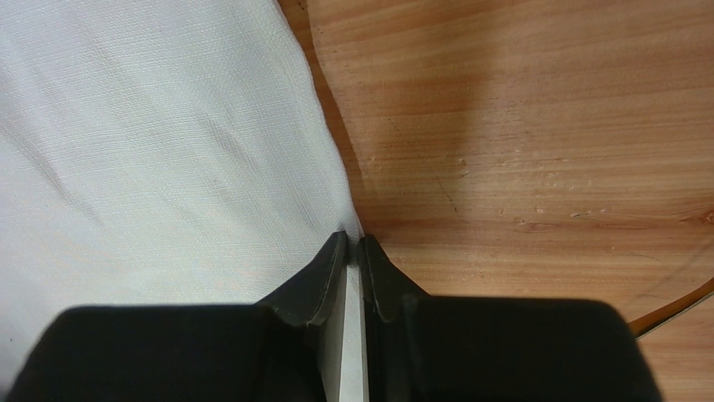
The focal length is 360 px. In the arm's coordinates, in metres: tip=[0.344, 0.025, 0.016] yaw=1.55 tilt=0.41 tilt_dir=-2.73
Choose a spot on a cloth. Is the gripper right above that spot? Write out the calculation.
Cloth: at (174, 188)
Spot straight below the gripper: (352, 237)
Offset right in the image ≈ -0.078 m
Offset up in the image ≈ 0.017 m
Image right, in the arm's axes = (cos(yaw), sin(yaw)) = (cos(1.55), sin(1.55)) = (0.021, 1.000)
Image up, in the arm's axes = (-sin(yaw), cos(yaw)) = (-1.000, 0.021)
Move = offset right · image right + offset up · image up = -0.078 · (0.021, 1.000) + 0.017 · (-1.000, 0.021) = (-0.019, -0.078) m
Goal = tip + move = (0.344, 0.025) + (-0.019, -0.078) = (0.325, -0.053) m
Length of the move = √((-0.019)² + (-0.078)²) = 0.080 m
Lined up (within 0.02 m)? 0.080 ≥ 0.02, so no
